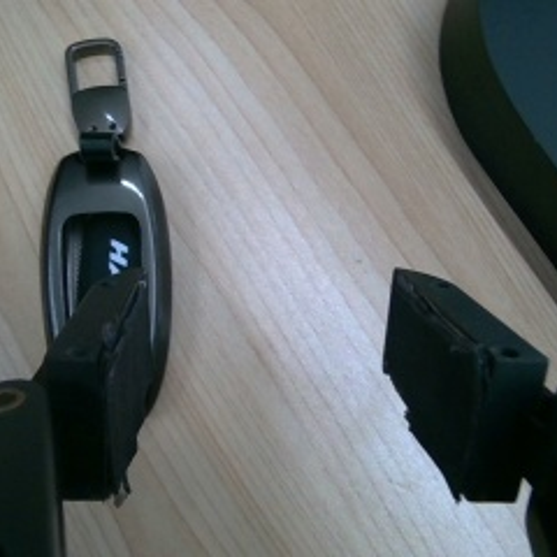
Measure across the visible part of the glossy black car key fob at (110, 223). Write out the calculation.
Actual size ≈ 3.8 cm
Edges: (45, 223), (165, 223)
Size in the image = 165 - 45 = 120 px
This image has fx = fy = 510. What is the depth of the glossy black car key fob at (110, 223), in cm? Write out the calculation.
Distance = focal length × actual size / size in the image = 510 × 3.8 / 120 = 16.1 cm
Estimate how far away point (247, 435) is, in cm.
16.8
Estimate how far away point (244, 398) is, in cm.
17.0
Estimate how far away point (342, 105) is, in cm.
19.1
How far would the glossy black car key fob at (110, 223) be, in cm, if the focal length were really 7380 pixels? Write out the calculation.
Distance = focal length × actual size / size in the image = 7380 × 3.8 / 120 = 233.7 cm
